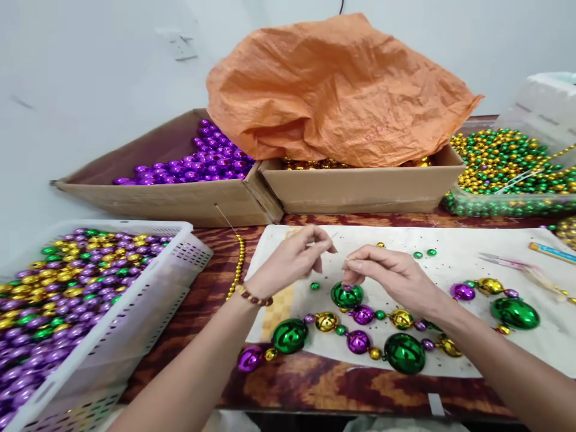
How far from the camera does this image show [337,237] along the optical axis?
457 mm

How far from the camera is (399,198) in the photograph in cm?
38.8

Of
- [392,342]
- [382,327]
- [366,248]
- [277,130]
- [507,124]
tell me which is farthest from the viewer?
[507,124]

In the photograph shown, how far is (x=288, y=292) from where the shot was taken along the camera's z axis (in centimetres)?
41.0

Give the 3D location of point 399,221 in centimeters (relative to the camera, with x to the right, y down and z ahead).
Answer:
(28.9, 2.1, 44.4)

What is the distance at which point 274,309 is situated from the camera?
39.1cm

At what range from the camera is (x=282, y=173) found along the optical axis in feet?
1.227

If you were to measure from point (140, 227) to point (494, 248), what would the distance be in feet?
2.529

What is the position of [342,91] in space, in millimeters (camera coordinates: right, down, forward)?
(83, -264, 281)

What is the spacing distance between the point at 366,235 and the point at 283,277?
0.281m

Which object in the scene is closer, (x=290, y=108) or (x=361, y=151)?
(x=290, y=108)

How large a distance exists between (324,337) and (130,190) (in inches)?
20.74

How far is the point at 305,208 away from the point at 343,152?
225mm

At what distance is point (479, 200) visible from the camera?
342mm

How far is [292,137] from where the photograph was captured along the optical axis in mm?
385

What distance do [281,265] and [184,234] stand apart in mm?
265

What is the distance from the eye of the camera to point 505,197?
0.358 metres

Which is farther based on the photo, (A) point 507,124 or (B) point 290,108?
(A) point 507,124

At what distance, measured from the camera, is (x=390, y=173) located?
1.047 feet

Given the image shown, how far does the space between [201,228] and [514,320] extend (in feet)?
2.384

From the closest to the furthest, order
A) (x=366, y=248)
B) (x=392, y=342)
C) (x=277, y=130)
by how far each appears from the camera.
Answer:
(x=366, y=248)
(x=392, y=342)
(x=277, y=130)

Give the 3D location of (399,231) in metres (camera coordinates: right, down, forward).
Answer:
(0.271, 0.052, 0.420)

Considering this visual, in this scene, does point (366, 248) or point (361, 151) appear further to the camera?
point (361, 151)
